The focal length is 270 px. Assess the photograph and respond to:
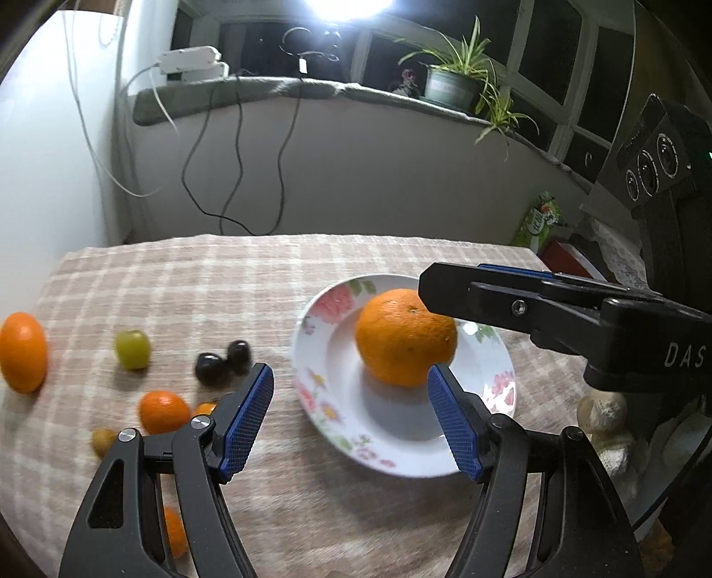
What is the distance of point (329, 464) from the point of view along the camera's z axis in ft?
0.495

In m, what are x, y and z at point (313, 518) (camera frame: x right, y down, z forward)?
(-0.022, 0.133, 0.122)

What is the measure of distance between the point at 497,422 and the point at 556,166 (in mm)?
998

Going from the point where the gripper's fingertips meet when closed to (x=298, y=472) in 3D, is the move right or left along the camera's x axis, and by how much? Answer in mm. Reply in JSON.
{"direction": "left", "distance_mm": 32}

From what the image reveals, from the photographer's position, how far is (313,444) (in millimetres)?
159

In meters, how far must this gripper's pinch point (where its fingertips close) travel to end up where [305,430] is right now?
0.073

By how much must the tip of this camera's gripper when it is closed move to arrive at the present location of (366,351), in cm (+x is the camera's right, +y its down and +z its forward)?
(1.1, 0.2, 4.7)

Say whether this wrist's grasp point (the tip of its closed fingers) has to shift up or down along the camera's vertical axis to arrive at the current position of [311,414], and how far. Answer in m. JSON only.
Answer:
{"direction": "down", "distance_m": 0.033}

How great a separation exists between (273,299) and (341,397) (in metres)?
0.117

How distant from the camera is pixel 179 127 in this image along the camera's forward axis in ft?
1.218

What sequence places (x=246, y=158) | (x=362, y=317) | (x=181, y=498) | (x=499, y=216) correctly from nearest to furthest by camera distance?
(x=181, y=498) < (x=362, y=317) < (x=246, y=158) < (x=499, y=216)

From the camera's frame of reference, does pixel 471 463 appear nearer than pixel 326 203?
Yes

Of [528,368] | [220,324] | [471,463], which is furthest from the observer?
[528,368]

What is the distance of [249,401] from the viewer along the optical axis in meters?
0.088

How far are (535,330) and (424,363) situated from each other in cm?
10.6

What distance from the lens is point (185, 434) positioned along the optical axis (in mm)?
65

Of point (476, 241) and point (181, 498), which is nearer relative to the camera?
point (181, 498)

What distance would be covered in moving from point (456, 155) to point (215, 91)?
559 millimetres

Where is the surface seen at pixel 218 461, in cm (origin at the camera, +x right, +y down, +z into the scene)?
(-3.8, 4.8, 6.1)

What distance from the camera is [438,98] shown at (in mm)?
526

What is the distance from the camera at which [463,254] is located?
0.376 meters

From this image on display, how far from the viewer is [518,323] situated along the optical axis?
0.228 feet

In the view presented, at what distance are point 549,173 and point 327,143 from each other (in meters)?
0.744

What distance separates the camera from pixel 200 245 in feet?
0.933

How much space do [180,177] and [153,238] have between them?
0.181m

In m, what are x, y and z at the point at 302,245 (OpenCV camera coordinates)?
(-0.058, -0.060, 0.319)

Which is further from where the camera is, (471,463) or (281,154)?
(281,154)
